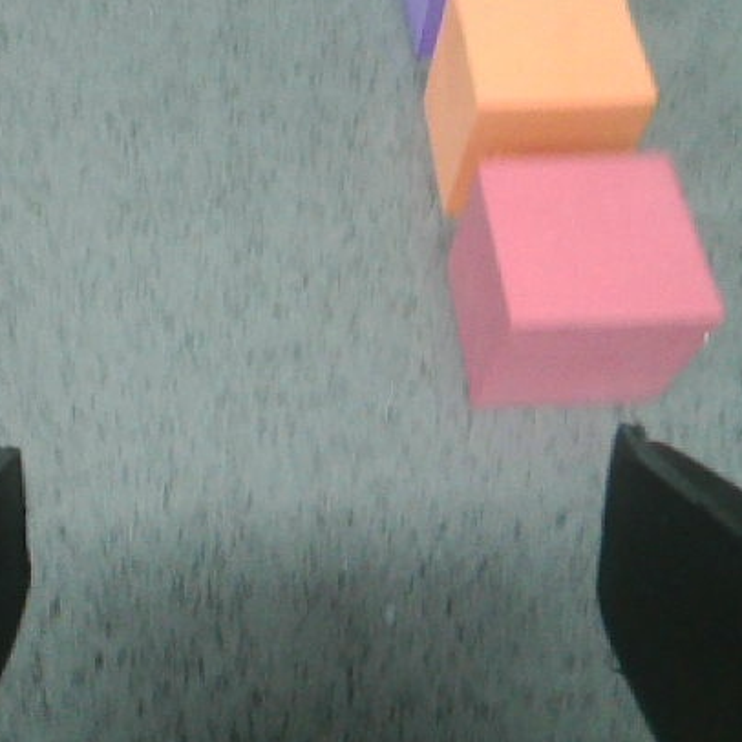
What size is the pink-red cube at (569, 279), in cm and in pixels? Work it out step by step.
True span ≈ 7.8 cm
Edges: (452, 285), (709, 273)
Span in the image = √((709 − 452)² + (285 − 273)²) = 257 px
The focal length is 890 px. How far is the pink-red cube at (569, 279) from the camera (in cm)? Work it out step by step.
Depth = focal length × true span ÷ span in the image = 890 × 7.8 ÷ 257 = 27.0 cm
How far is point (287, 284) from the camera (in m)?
0.312
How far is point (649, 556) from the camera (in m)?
0.097
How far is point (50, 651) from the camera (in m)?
0.248
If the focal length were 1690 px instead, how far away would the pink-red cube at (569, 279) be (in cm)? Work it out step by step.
Depth = focal length × true span ÷ span in the image = 1690 × 7.8 ÷ 257 = 51.3 cm
